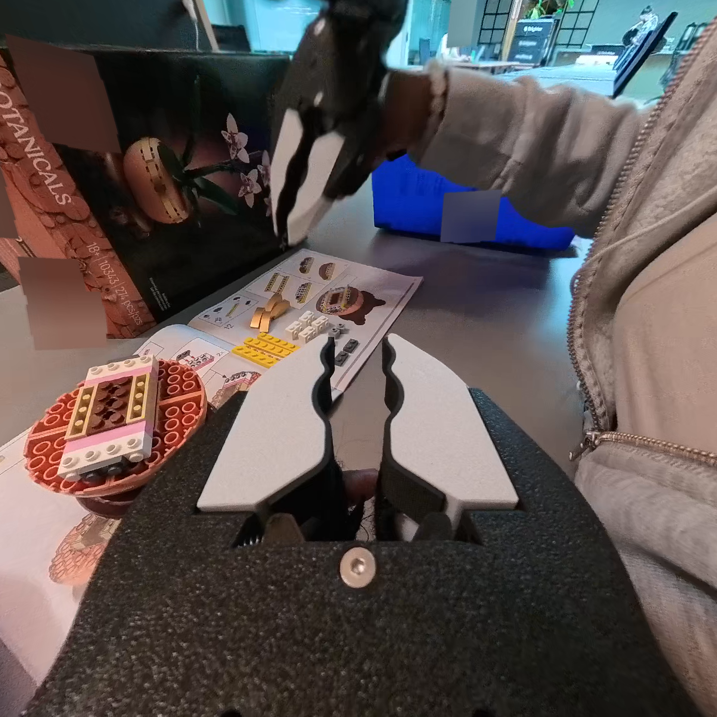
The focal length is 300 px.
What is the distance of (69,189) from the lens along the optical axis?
8.12 inches

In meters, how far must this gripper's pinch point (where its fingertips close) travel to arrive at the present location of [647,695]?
0.12

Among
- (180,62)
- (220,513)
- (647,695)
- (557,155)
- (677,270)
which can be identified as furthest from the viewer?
(557,155)

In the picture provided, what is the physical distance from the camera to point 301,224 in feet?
0.83

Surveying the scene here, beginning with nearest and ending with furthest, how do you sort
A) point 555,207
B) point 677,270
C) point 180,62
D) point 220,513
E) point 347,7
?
1. point 220,513
2. point 677,270
3. point 347,7
4. point 180,62
5. point 555,207

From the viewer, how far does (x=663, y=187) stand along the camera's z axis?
0.530 ft

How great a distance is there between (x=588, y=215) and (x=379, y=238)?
251mm

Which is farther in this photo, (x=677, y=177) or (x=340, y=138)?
(x=340, y=138)

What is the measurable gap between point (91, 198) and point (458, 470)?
11.72 inches

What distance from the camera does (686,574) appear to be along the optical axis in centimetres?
11.5

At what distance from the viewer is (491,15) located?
4.86 metres

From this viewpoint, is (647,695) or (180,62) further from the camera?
(180,62)

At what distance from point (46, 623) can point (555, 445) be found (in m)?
0.30

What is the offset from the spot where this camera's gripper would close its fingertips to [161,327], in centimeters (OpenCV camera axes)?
(-19.2, -2.1, 15.0)

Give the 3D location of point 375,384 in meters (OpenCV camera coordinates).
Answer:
(0.014, 0.021, 0.248)

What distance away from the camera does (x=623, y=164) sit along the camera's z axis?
0.25m

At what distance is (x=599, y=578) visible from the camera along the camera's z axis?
0.168 feet

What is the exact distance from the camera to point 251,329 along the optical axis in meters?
0.29

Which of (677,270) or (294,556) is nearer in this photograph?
(294,556)

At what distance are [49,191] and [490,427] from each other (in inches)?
11.67

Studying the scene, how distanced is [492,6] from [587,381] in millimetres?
7559

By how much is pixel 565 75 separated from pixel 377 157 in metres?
2.94

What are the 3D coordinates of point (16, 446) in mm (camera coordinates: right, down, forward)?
(-228, 59, 201)

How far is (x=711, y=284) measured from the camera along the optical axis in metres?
0.12

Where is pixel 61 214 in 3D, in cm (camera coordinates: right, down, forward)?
(-20.5, -9.9, 20.7)

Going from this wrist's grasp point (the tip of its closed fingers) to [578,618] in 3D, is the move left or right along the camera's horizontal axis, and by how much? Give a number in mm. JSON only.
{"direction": "right", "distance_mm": 32}

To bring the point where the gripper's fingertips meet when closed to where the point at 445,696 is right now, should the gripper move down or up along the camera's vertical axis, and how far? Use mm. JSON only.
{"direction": "down", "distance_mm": 51}
